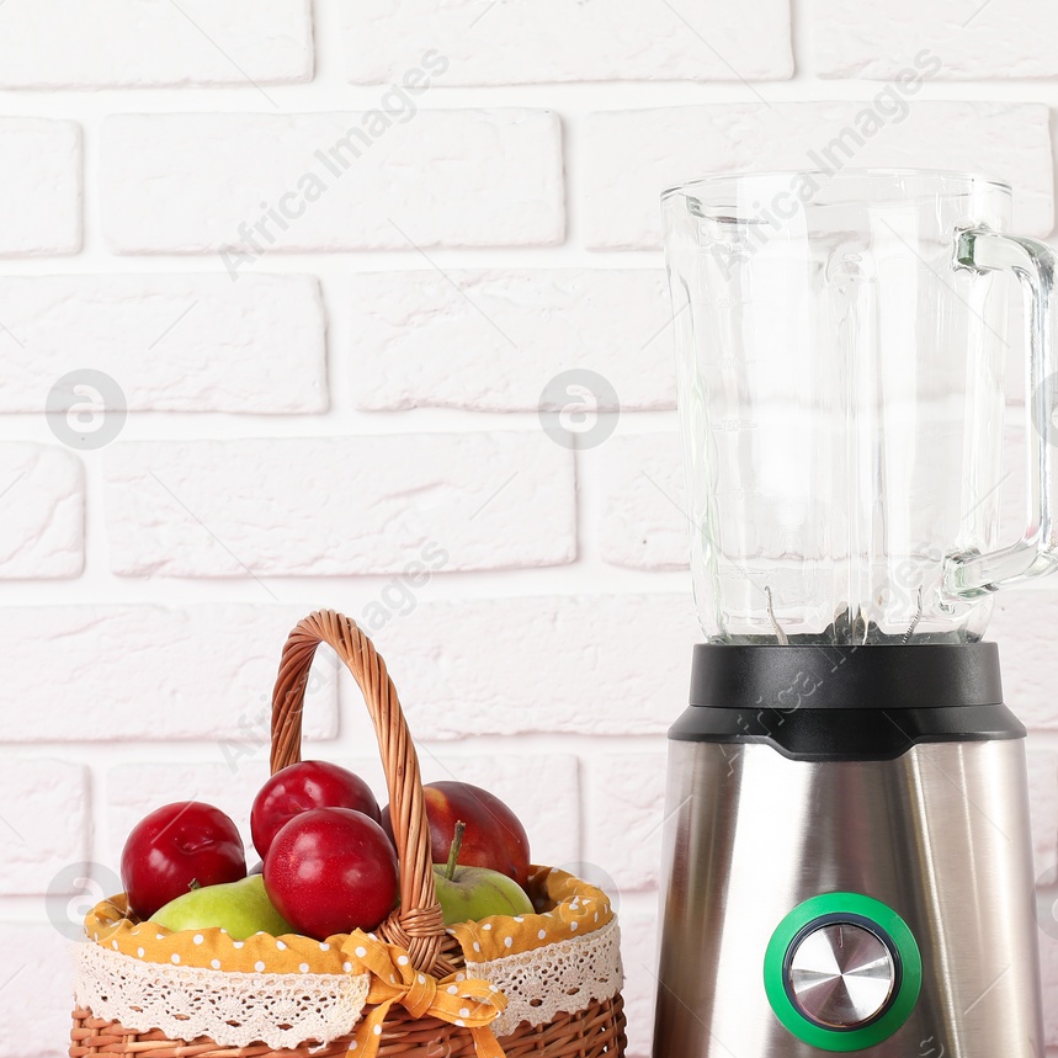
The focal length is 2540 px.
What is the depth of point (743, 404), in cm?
108.0
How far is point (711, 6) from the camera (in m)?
1.229
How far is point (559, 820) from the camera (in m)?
1.242
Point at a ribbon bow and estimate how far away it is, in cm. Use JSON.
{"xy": [441, 1008], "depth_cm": 96.1}
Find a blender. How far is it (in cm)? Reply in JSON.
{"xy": [856, 666], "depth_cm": 98.8}
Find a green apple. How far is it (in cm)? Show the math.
Location: (226, 910)
Endpoints: (157, 909), (285, 919)
Apparent size = √((285 − 157)² + (919 − 909)²) = 128 px
Actual size ≈ 5.0 cm
Depth = focal length × actual size ÷ apparent size = 2540 × 5.0 ÷ 128 = 99.2 cm
